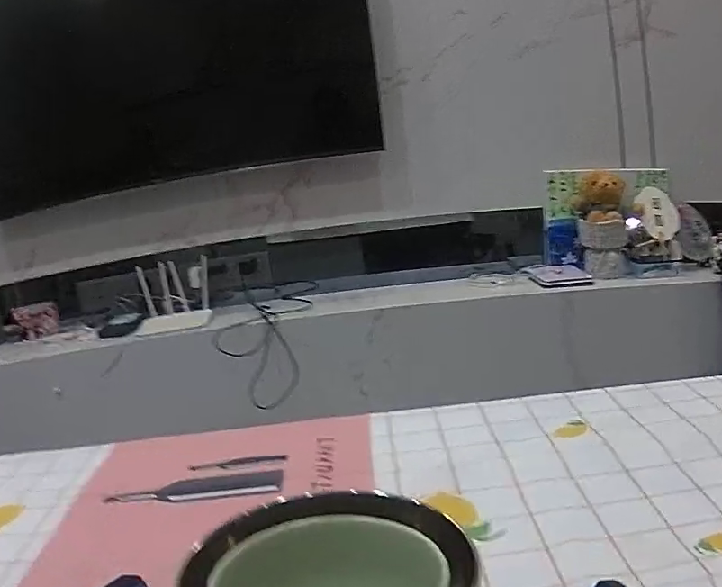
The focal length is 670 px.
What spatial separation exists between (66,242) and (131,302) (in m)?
0.274

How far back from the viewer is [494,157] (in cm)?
180.2

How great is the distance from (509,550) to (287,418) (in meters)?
1.255

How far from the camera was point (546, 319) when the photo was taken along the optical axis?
163.4 centimetres

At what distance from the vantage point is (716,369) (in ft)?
5.431

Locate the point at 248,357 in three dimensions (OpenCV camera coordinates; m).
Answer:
(-0.275, 0.154, 1.640)

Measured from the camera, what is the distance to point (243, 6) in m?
1.617

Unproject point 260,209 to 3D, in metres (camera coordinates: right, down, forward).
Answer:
(-0.272, -0.234, 1.829)

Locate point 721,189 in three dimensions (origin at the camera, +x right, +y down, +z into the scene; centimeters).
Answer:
(106.8, -35.5, 181.4)

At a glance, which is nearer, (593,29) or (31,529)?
(31,529)

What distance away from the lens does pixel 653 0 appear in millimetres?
1697

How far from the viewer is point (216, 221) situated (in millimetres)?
1831

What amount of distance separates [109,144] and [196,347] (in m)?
0.604

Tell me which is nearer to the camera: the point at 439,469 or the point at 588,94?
the point at 439,469

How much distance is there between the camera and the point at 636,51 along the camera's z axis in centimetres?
173.3

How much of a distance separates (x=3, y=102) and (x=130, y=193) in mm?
473

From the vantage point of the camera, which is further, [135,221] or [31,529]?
[135,221]

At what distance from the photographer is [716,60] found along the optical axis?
5.665 feet

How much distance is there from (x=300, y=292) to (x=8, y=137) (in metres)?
0.947

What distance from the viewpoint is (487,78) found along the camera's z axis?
1.755 metres

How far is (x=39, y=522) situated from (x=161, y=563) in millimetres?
178
